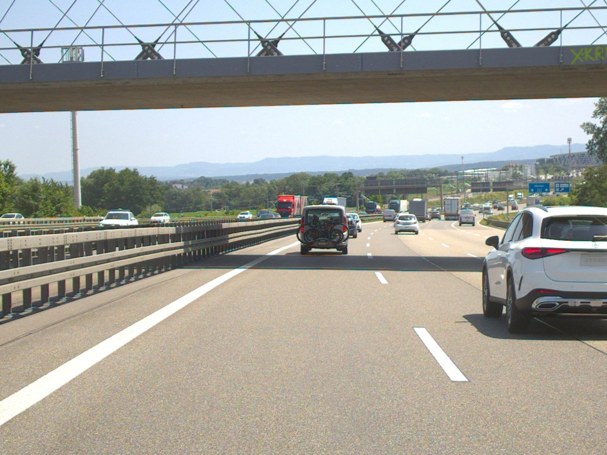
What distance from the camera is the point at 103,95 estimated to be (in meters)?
48.9

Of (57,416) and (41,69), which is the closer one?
(57,416)

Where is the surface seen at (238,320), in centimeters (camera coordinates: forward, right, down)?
(1973, -89, 126)

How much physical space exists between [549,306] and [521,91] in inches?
1306

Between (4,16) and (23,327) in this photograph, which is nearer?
(23,327)

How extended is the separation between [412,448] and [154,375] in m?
4.59

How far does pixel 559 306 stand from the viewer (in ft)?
52.9

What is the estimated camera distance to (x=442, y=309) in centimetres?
2257

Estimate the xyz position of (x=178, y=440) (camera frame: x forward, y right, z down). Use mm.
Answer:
(9561, -831, 1407)

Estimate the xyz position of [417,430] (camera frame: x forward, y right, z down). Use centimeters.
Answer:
(1003, 80, 141)

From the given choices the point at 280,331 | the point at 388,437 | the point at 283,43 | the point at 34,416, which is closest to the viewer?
the point at 388,437

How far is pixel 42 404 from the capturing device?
11.3m

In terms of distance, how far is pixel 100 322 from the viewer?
1945cm

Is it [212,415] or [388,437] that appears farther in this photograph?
[212,415]

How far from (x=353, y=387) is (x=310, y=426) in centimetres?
241

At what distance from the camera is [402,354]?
15.4 m

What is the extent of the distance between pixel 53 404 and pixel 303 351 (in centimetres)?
453

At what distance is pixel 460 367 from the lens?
14085mm

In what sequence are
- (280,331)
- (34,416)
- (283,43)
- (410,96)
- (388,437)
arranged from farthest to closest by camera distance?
1. (410,96)
2. (283,43)
3. (280,331)
4. (34,416)
5. (388,437)

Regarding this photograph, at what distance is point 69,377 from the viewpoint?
1315cm

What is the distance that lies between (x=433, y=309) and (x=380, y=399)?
35.8 ft

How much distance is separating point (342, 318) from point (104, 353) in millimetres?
5939

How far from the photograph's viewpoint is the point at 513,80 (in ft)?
144
